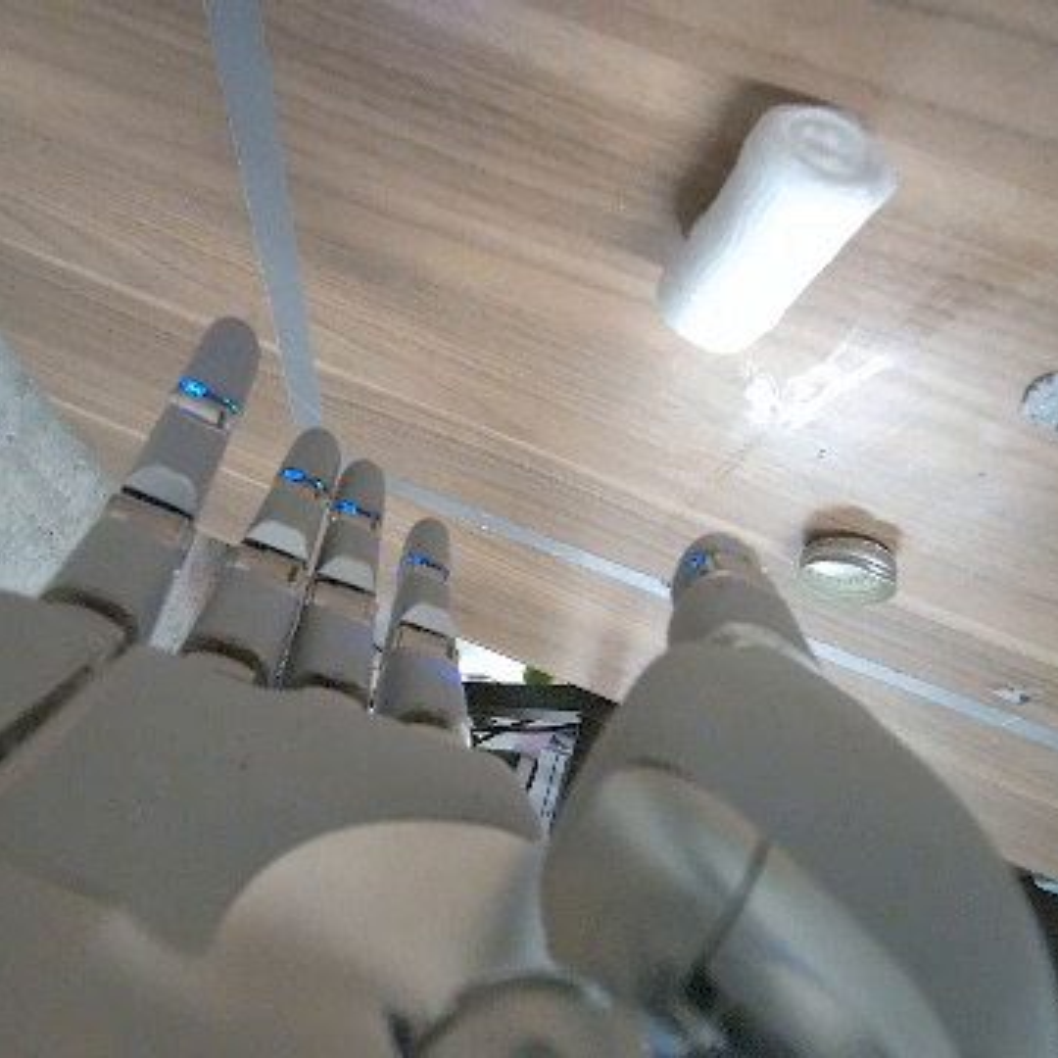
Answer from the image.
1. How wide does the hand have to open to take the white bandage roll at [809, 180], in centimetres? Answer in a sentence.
The real width of the white bandage roll at [809, 180] is roughly 3.0 centimetres.
